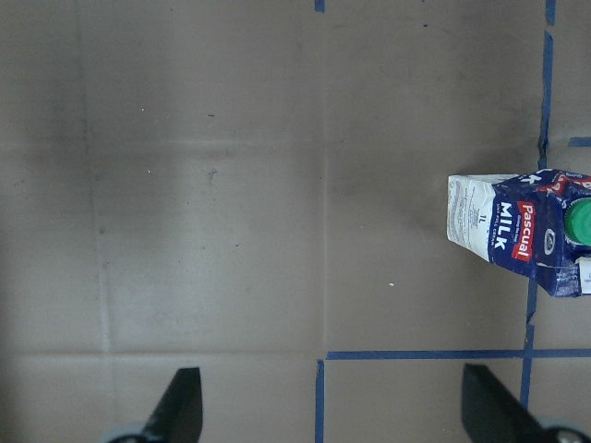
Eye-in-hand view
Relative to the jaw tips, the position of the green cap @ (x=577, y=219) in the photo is higher.
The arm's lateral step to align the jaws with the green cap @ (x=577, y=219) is 16.7 cm to the right.
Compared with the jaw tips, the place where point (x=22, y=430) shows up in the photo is lower.
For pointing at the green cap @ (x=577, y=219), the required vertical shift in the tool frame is up.
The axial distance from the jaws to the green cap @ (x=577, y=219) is 12.2 cm.
